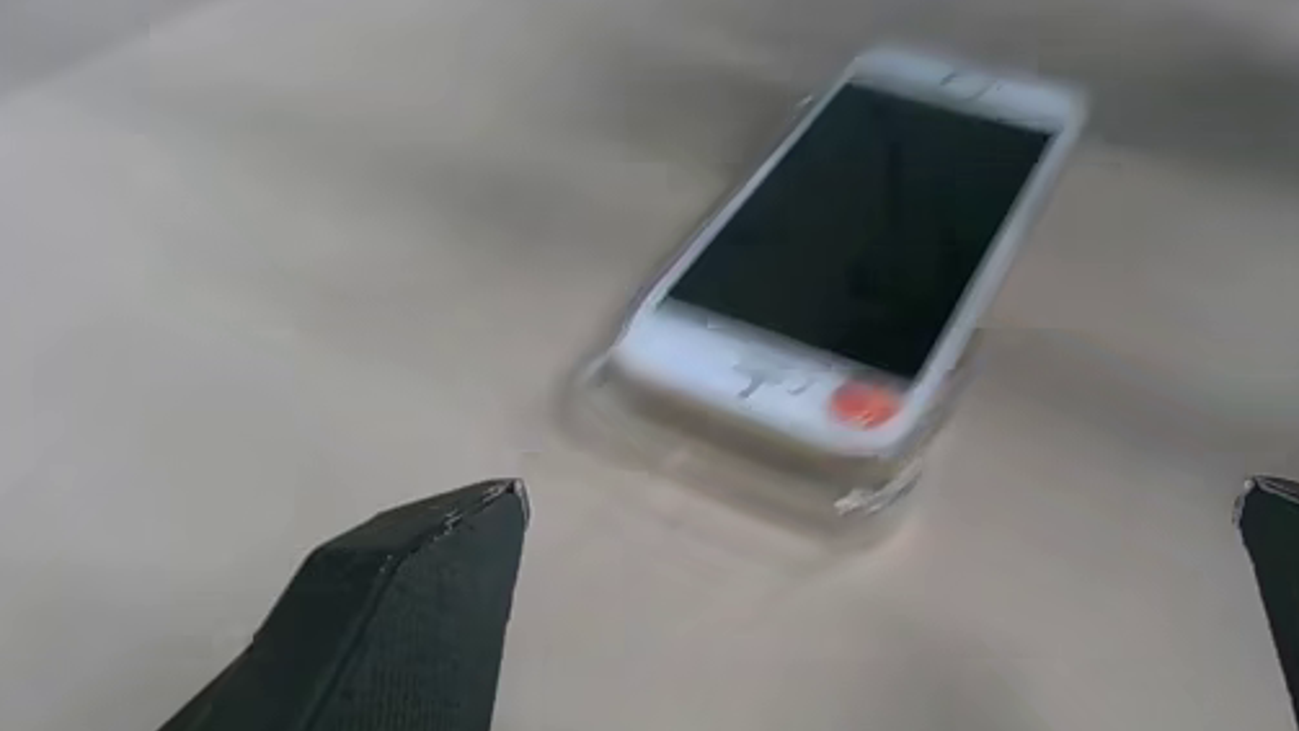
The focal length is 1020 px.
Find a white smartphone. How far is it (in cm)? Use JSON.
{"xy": [817, 316], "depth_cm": 19.1}
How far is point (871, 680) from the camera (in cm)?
14.4
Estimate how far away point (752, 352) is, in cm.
18.4
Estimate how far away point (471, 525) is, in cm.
8.6
